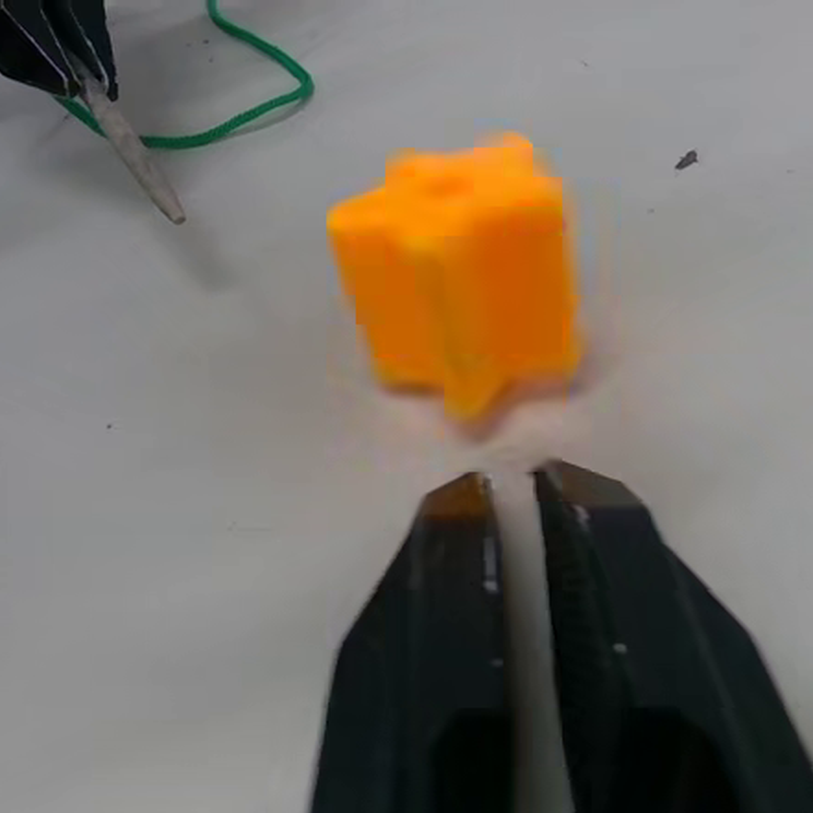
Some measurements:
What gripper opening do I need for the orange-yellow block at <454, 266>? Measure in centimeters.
Approx. 3.0 cm
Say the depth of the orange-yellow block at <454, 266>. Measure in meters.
Approx. 0.092 m
